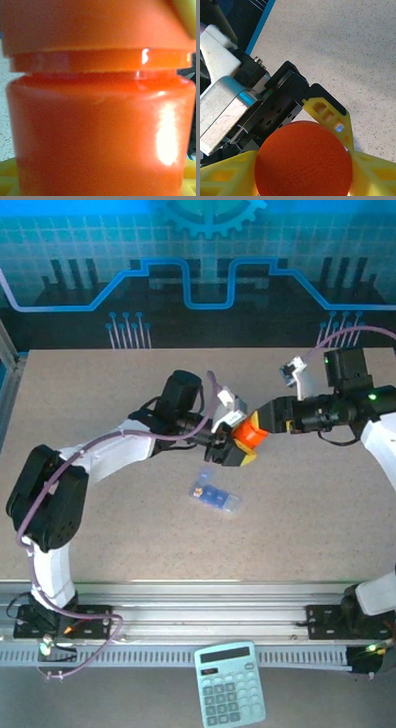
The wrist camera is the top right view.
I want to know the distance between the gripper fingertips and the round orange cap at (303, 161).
1.6 cm

